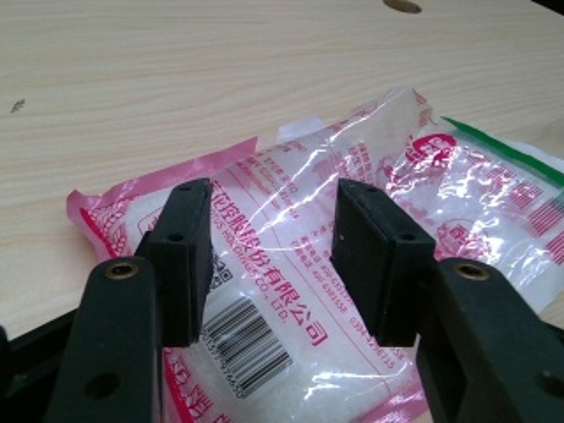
Q: Figure out the depth difference between the surface at (157, 136) and the closer surface at (344, 390)
Say it as you would aloud.
A: One hundred eleven millimetres.
Q: Figure out the depth difference between the surface at (351, 80) and the closer surface at (44, 353)
Say it as you would aloud.
A: Two hundred seventy-nine millimetres.
Q: I want to know how far the surface at (402, 110) is from the camera. Say it as you would aloud.
A: Two hundred four millimetres.
